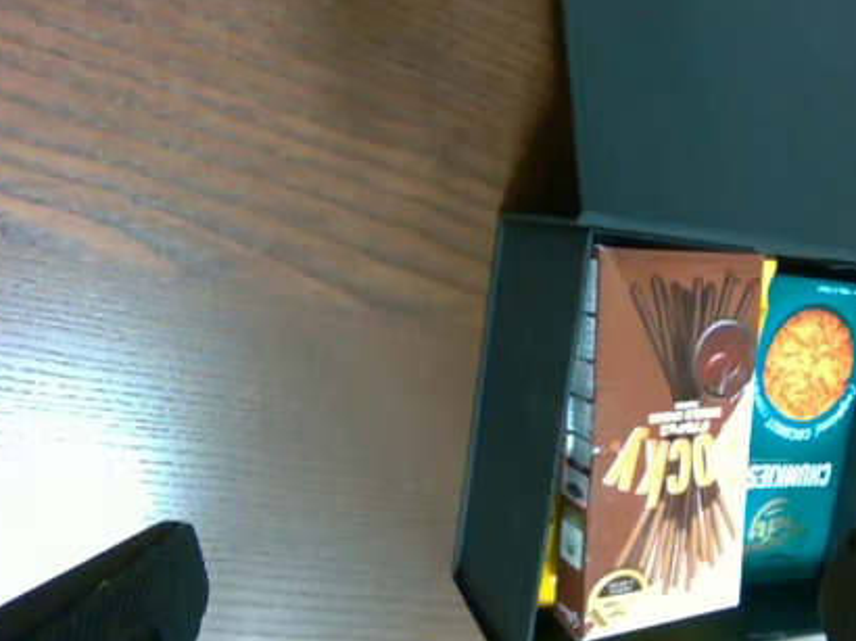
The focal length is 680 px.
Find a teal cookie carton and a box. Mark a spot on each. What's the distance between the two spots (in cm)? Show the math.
Teal cookie carton: pixel (821, 310), depth ≈ 33.2 cm
Box: pixel (756, 151), depth ≈ 27.4 cm
Offset in the image plane ≈ 8.3 cm
Depth offset = 33.2 - 27.4 = 5.8 cm
Distance = √(offset in the image plane² + depth offset²) = √(8.3² + 5.8²) = 10.1 cm
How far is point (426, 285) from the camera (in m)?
0.30
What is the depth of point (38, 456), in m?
0.26
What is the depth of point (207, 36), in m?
0.25
